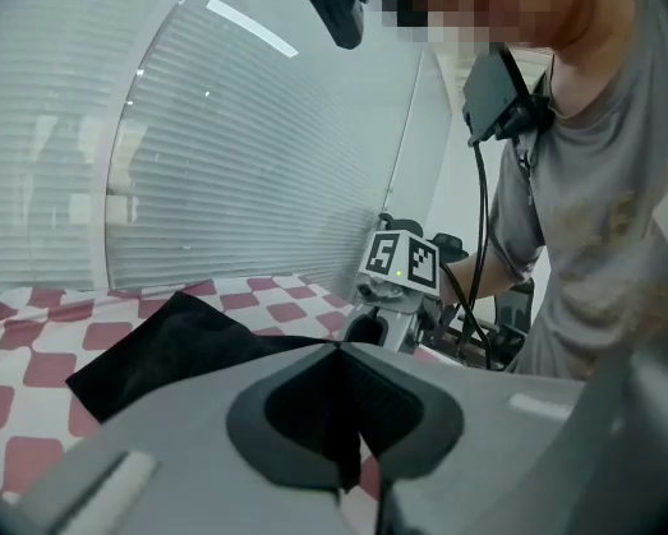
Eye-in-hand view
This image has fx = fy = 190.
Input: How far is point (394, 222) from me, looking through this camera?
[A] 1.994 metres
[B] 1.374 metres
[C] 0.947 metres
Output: [C]
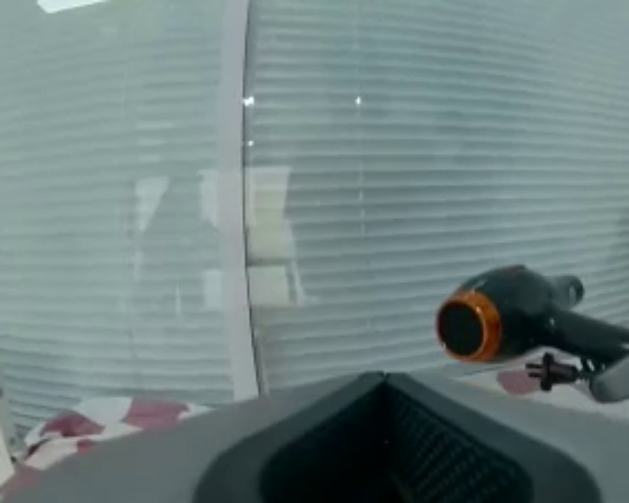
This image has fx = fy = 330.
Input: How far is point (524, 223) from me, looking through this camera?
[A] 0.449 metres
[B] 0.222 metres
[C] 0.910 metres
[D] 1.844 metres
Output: [A]
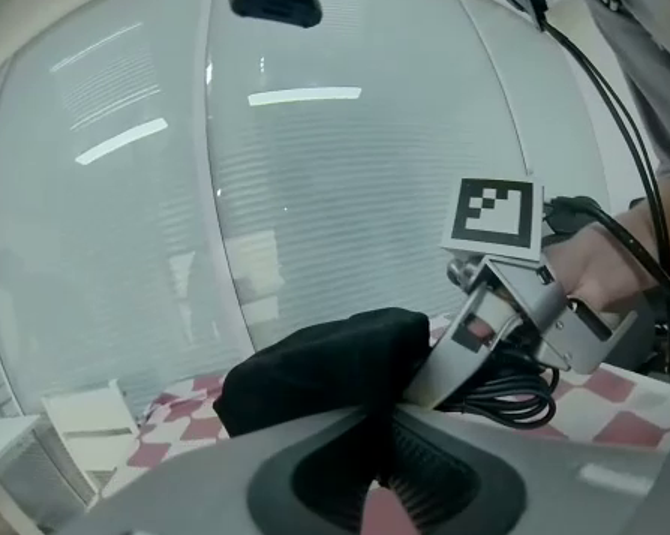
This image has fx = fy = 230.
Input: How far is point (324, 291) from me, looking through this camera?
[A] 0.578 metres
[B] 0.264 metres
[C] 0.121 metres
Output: [A]
